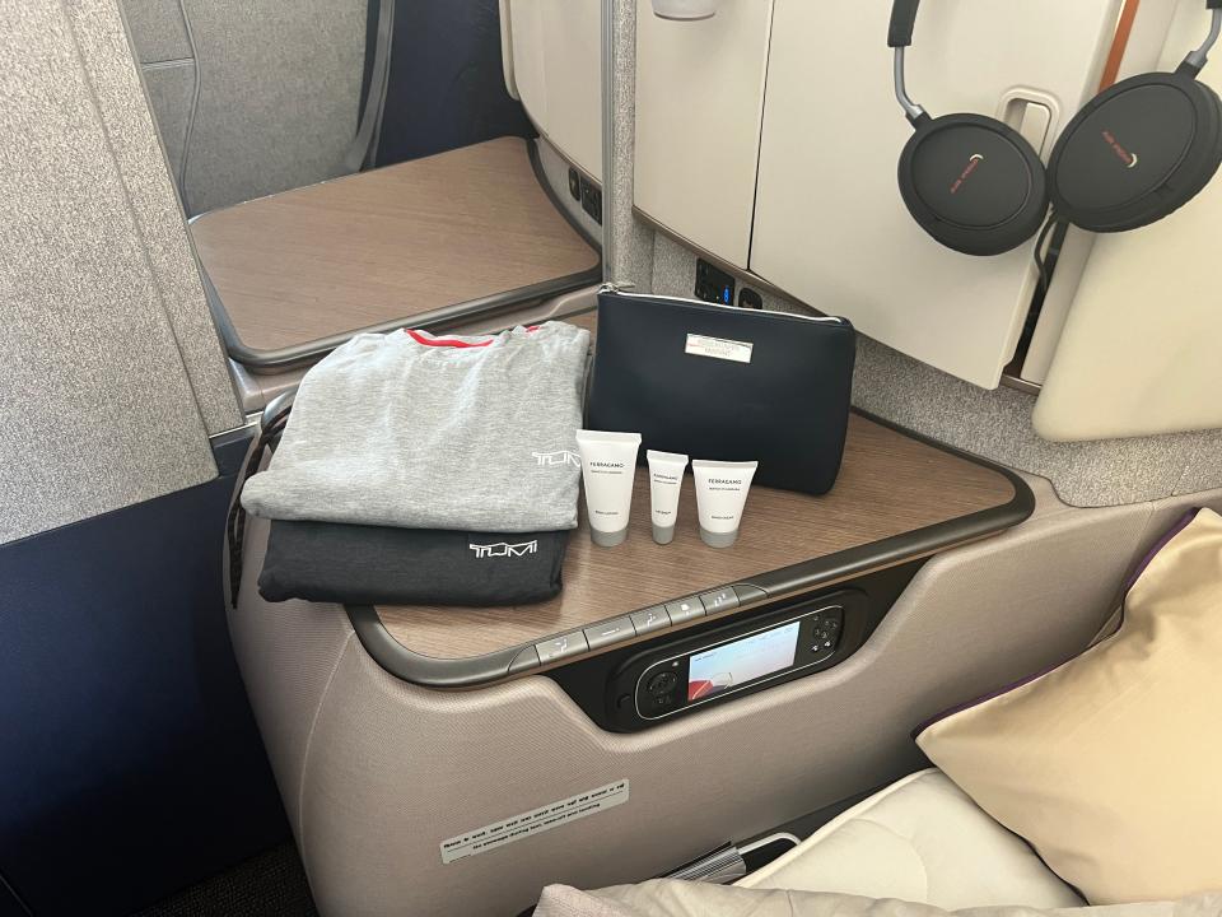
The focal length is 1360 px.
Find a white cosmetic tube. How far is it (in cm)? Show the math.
Position in the image: (609, 483)
Edge pixels: (607, 433), (609, 547)
Size in pixels = √((609 − 607)² + (547 − 433)²) = 114 px
Actual size ≈ 7.6 cm
Depth = focal length × actual size / size in pixels = 1360 × 7.6 / 114 = 90.7 cm
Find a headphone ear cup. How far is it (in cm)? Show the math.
Position in the image: (973, 184)
Edge pixels: (909, 138), (1038, 229)
Size in pixels = √((1038 − 909)² + (229 − 138)²) = 158 px
Actual size ≈ 9.9 cm
Depth = focal length × actual size / size in pixels = 1360 × 9.9 / 158 = 85.2 cm
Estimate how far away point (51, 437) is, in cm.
103.9
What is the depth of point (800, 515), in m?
0.98
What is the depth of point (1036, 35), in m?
0.82
